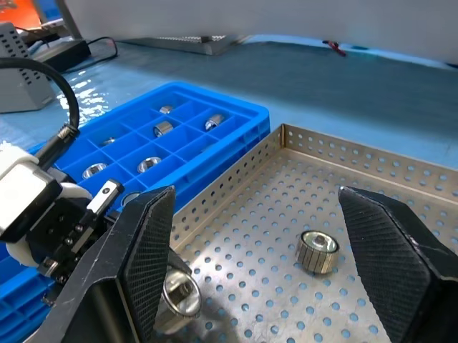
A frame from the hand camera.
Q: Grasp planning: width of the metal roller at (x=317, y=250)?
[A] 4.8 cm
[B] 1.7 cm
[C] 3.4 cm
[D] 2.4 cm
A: C
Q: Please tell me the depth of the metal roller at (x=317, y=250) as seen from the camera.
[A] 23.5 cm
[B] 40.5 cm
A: A
